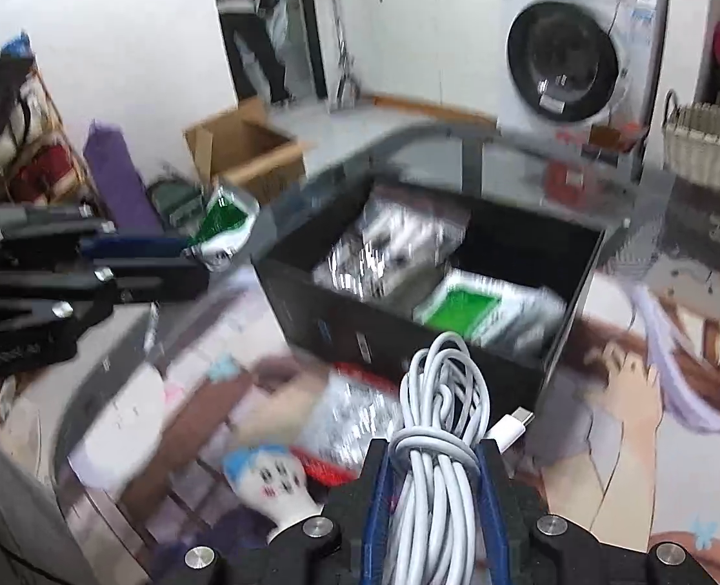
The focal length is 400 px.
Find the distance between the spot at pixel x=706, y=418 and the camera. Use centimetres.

Its depth is about 16.4 cm.

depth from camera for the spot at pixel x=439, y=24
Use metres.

1.515 m from the camera.

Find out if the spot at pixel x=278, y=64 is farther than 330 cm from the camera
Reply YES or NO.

NO

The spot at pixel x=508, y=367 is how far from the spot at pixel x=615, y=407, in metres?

Close to 0.102 m.

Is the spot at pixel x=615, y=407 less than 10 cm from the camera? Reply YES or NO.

NO

